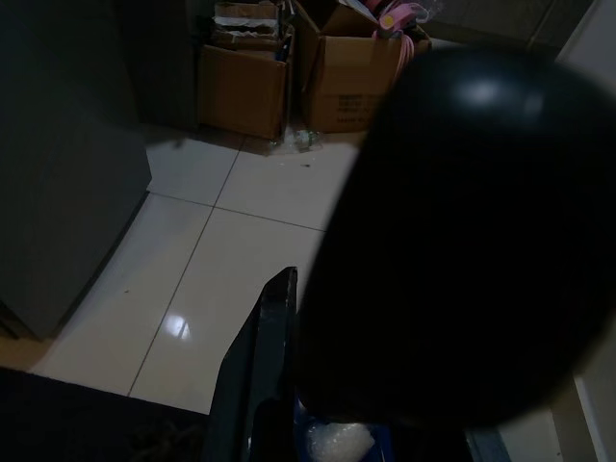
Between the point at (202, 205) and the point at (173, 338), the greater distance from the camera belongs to the point at (202, 205).
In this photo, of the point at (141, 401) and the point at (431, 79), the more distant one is the point at (141, 401).
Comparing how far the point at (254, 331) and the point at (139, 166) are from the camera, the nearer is the point at (254, 331).
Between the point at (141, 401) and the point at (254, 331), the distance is 77 cm.
